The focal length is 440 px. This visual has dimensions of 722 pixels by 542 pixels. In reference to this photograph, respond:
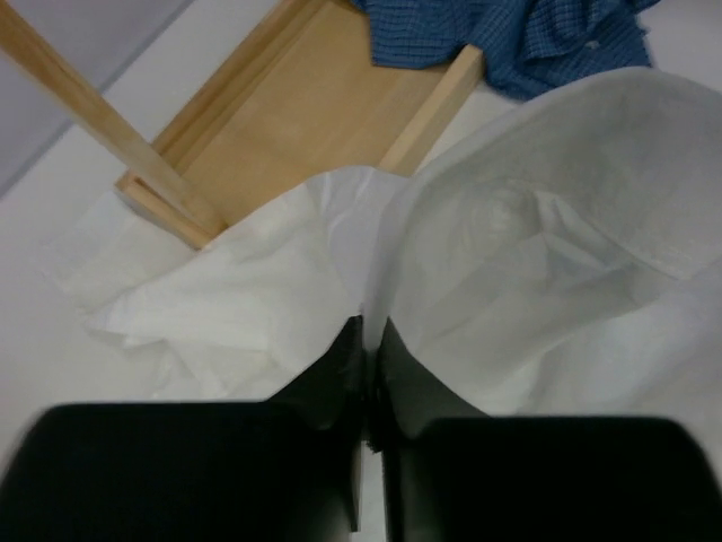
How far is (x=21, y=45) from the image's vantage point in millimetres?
200

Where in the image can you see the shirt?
(543,260)

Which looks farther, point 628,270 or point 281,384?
point 281,384

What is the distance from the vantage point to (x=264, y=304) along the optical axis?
1.356 ft

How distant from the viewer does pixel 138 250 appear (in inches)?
18.76

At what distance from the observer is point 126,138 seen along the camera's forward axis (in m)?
0.269

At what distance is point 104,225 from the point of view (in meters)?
0.492

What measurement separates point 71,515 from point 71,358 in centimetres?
50.9

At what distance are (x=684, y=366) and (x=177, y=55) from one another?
0.621m

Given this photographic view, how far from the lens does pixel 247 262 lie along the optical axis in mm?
383

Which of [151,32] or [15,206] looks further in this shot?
[151,32]

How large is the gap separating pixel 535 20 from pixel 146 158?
1.337 feet

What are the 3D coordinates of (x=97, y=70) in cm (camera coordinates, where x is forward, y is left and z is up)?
(56.4, 34.9, 26.0)

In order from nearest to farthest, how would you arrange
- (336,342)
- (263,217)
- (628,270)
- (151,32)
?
1. (336,342)
2. (628,270)
3. (263,217)
4. (151,32)

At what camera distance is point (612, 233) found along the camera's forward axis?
0.572 feet

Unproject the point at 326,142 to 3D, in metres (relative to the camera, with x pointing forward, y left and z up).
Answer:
(0.484, 0.044, 0.141)

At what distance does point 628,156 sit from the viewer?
0.161 metres

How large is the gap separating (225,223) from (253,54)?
222 mm
